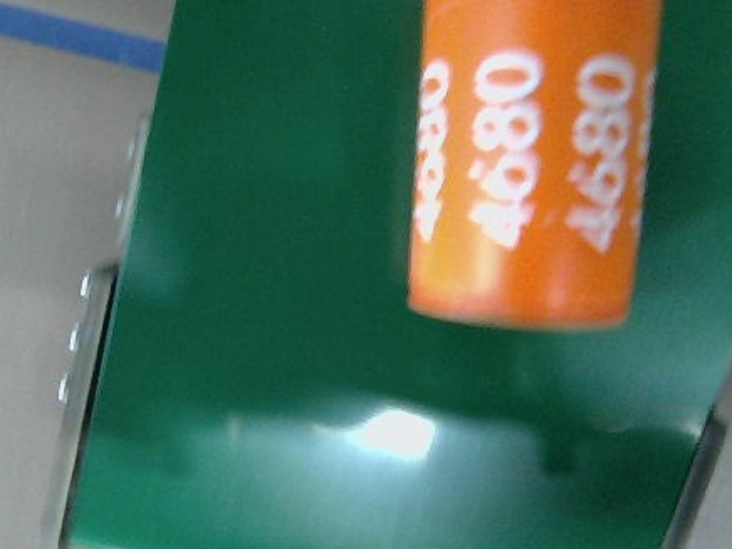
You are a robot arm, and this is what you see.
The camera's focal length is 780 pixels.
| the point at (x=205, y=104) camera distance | 7.1 in |
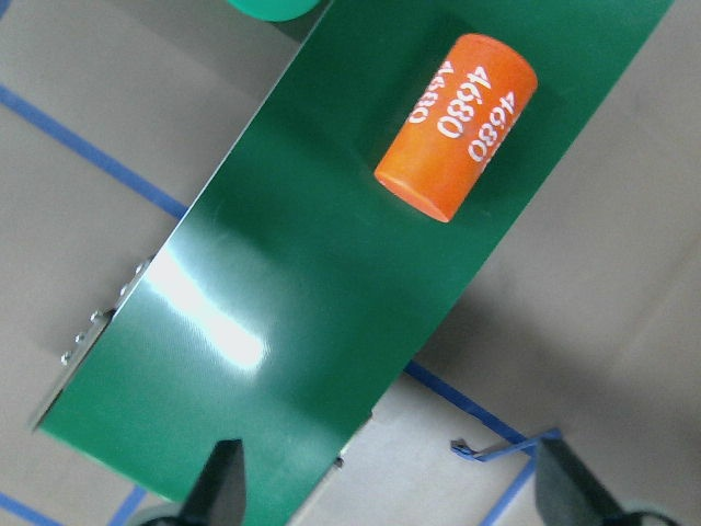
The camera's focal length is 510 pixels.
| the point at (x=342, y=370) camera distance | 11.4 in |
